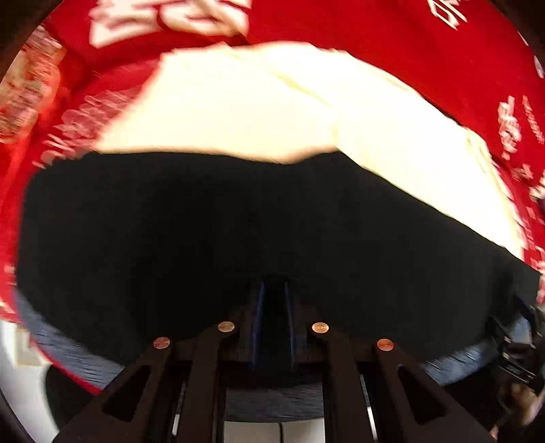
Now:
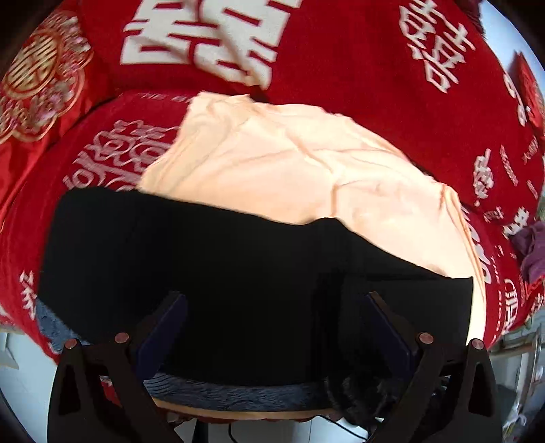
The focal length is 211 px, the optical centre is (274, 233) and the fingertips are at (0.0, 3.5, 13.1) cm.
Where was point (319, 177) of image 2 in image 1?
[313, 112]
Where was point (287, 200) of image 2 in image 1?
[267, 136]
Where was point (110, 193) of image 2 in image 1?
[69, 162]
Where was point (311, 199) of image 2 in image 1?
[302, 134]
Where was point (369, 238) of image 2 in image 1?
[386, 180]
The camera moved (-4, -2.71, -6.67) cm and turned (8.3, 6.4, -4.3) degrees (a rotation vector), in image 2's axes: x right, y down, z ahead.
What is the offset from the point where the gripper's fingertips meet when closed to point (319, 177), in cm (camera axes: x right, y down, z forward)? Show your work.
Match in image 1: (313, 112)
Lens distortion: too large to triangulate
Depth by eye ≈ 32.0 cm
Right of the camera ≈ 7.1 cm
Down from the camera ≈ -8.8 cm
From the fingertips = (right, down, depth) − fingertips = (7.1, -8.8, 32.0) − (0.0, 3.5, 13.1) = (7.1, -12.3, 18.9) cm
Between the fingers? no
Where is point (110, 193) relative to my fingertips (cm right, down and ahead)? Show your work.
Match in image 1: (69, 162)
Lens distortion: too large to triangulate
Depth by eye ≈ 18.6 cm
Right of the camera ≈ -18.9 cm
Down from the camera ≈ -4.6 cm
From the fingertips = (right, down, depth) − fingertips = (-18.9, -4.6, 18.6) − (0.0, 3.5, 13.1) = (-18.9, -8.1, 5.5) cm
Between the fingers? no
